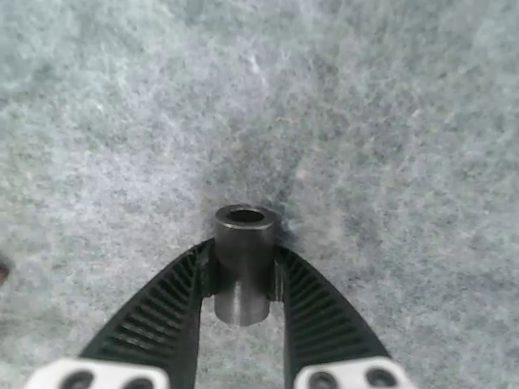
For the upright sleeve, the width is 1.7 centimetres.
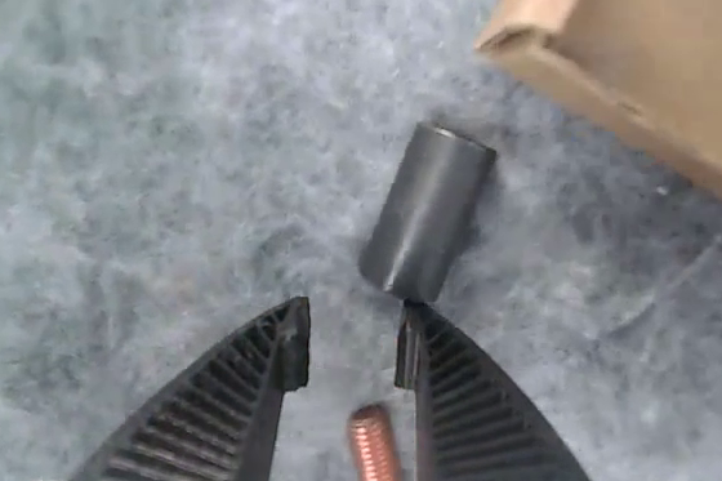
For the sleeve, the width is 2.0 centimetres.
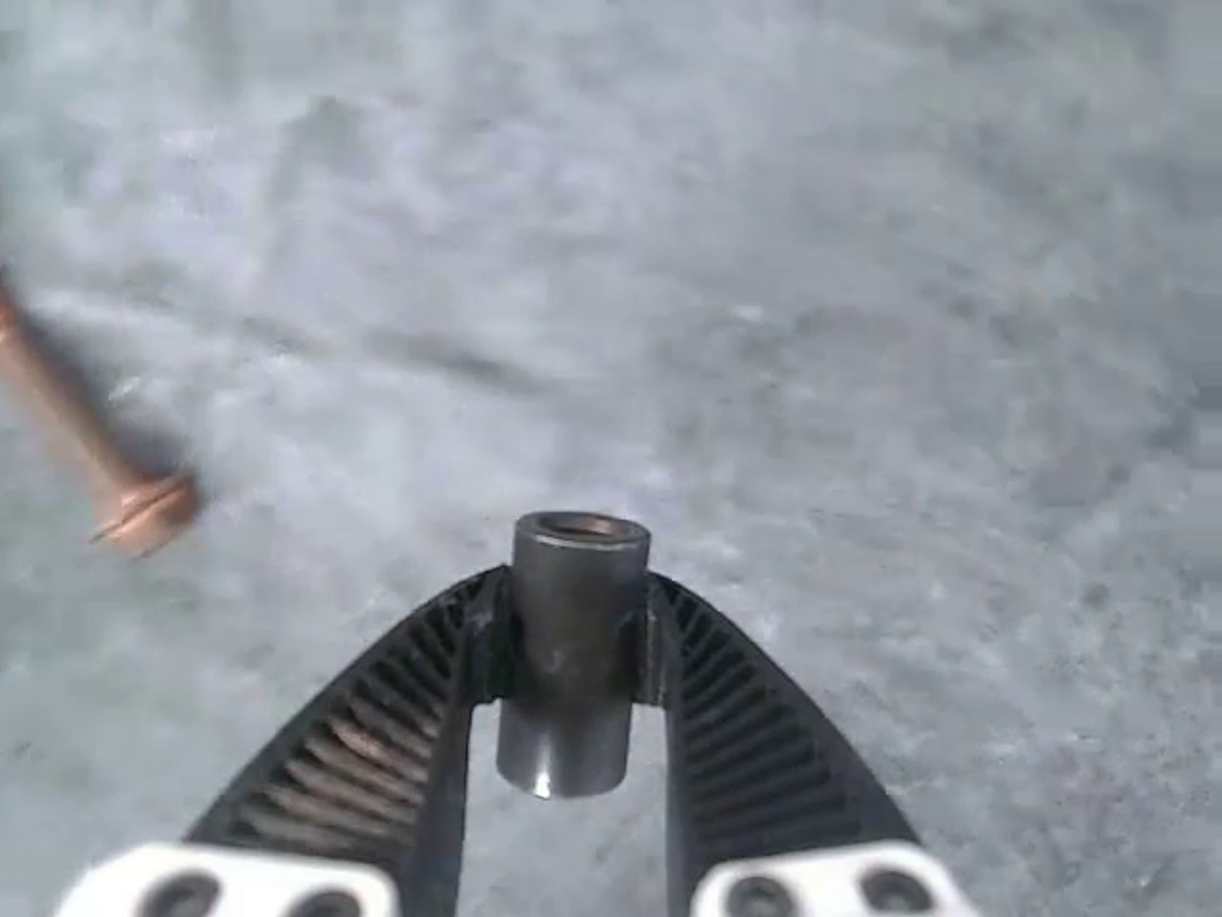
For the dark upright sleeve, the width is 1.9 centimetres.
